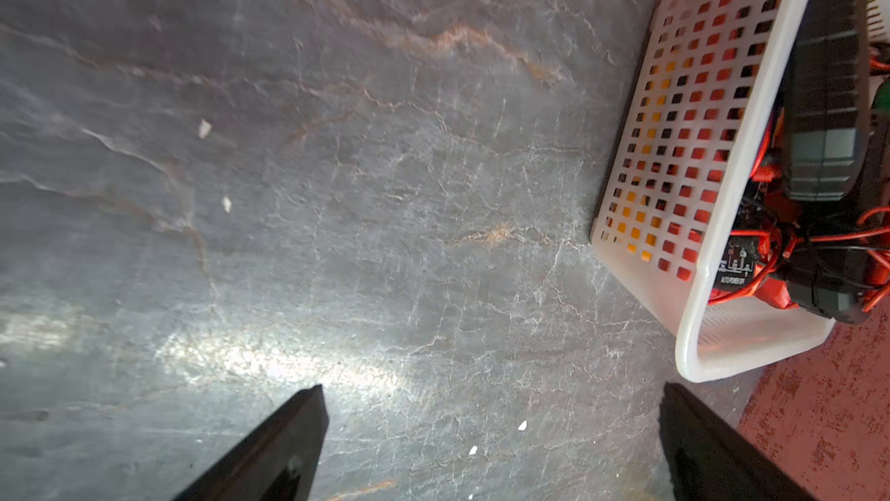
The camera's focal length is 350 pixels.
- Which way and how far, horizontally and vertically, to line the fingers up with the basket at (762, 112)? Roughly is fine.
- 13 centimeters to the right, 5 centimeters up
- Along the approach direction, how far is the basket at (762, 112) past the fingertips? Roughly is fine.
- 10 centimeters
